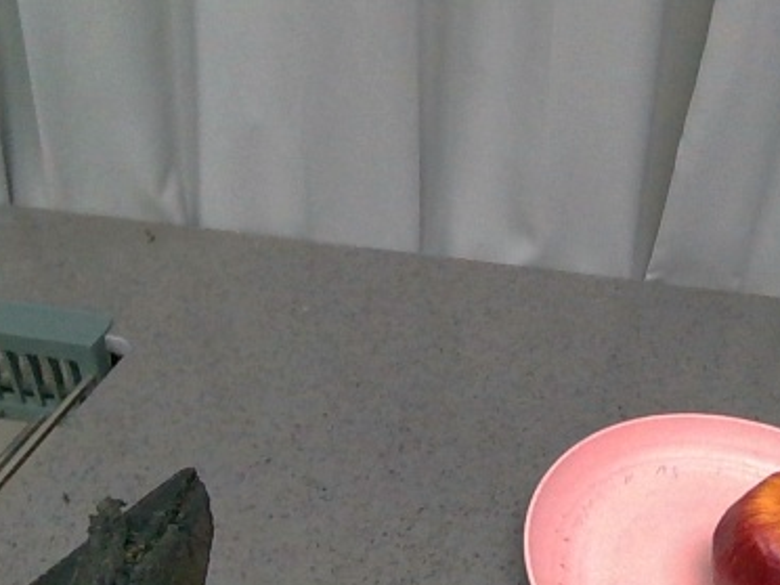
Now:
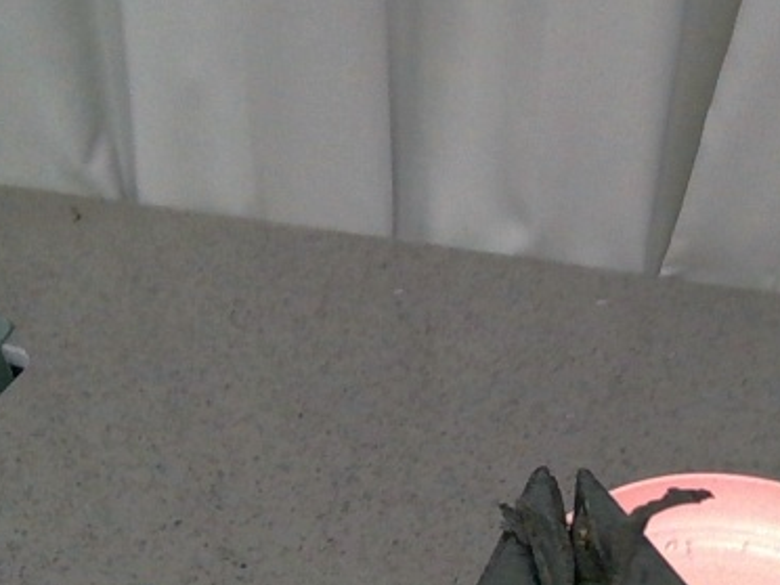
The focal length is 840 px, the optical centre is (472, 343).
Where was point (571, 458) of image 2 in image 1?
[579, 413]
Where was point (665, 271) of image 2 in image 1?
[649, 276]
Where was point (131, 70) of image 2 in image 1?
[203, 114]
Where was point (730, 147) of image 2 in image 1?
[699, 170]
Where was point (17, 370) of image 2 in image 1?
[117, 357]
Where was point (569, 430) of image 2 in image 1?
[575, 394]
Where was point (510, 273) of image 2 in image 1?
[520, 279]
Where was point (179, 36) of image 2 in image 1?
[246, 86]
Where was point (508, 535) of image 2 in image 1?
on the gripper
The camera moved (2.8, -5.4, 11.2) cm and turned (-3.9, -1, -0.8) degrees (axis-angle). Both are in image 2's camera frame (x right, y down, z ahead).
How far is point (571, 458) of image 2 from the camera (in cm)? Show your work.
Match in image 1: (579, 413)
Lens distortion: small
Without the rotation = (579, 413) rotated by (3.9, 1, 0.8) degrees = (593, 357)
Shift in y = 357 − 458 = -101 px
Pixels from centre = 357 − 343 = 14 px
Depth = (focal length × move down − pixels from centre × move ahead) / shift = (840 × (-5.4) − 14 × 11.2) / (-101) = (-4536 − 156.8) / (-101) = -4692.8 / (-101) = 46.5 cm
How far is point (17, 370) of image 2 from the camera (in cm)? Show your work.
Match in image 1: (117, 357)
Lens distortion: small
Without the rotation = (117, 357) rotated by (3.9, 1, 0.8) degrees = (134, 295)
Shift in x = 134 − 17 = 117 px
Pixels from centre = 134 − 472 = -338 px
Depth = (focal length × move right − pixels from centre × move ahead) / shift = (840 × 2.8 − (-338) × 11.2) / 117 = (2352 − (-3785.6)) / 117 = 6137.6 / 117 = 52.5 cm
